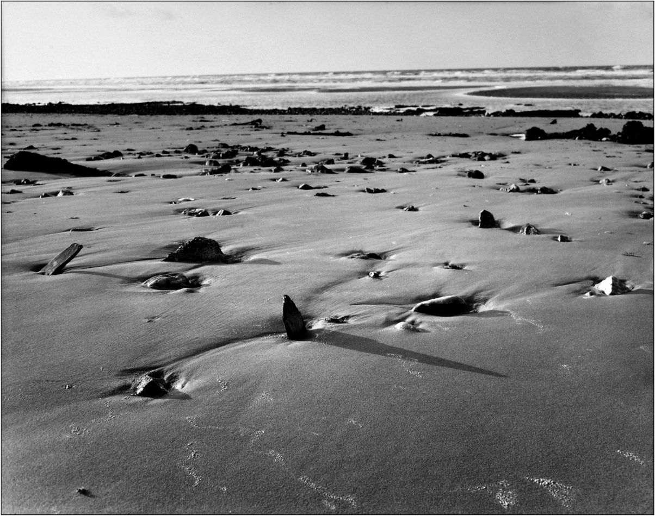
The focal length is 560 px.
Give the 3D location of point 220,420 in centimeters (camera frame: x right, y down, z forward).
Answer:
(-31, 47, 162)

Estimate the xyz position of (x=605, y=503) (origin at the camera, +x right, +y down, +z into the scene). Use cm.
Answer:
(66, 59, 134)

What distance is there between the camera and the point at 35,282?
262 centimetres

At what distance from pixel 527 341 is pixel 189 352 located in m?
1.25

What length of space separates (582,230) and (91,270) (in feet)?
9.67

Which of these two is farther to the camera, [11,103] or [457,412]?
[11,103]

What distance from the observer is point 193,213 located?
160 inches

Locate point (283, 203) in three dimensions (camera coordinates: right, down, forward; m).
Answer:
(-0.35, -0.43, 4.45)

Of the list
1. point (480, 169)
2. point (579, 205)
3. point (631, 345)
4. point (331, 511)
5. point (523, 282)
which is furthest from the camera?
point (480, 169)

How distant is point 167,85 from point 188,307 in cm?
4831

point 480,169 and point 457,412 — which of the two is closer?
point 457,412

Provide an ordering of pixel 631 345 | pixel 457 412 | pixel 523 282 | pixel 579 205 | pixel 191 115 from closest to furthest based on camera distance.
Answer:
pixel 457 412 → pixel 631 345 → pixel 523 282 → pixel 579 205 → pixel 191 115

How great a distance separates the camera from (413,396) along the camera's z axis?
1.74 m

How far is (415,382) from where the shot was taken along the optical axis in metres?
1.81

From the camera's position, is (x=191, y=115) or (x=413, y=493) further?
(x=191, y=115)

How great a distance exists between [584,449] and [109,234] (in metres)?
2.91

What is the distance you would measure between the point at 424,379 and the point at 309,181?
3827 millimetres

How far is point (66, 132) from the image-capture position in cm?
1061

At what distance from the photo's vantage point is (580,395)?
176cm

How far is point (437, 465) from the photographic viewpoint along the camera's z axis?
4.71ft

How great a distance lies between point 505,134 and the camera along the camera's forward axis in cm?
1030

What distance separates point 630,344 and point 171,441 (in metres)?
1.66

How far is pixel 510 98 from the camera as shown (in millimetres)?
22391
